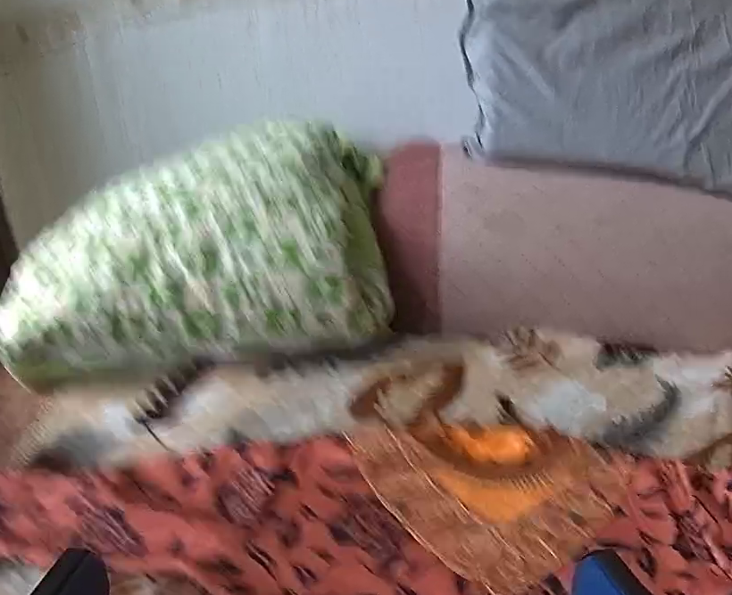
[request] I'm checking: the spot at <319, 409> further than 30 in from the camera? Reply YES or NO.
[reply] NO
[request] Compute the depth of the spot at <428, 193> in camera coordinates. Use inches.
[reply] 31.2 in
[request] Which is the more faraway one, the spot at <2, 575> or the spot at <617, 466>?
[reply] the spot at <617, 466>
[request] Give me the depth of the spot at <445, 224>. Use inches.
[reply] 30.0 in
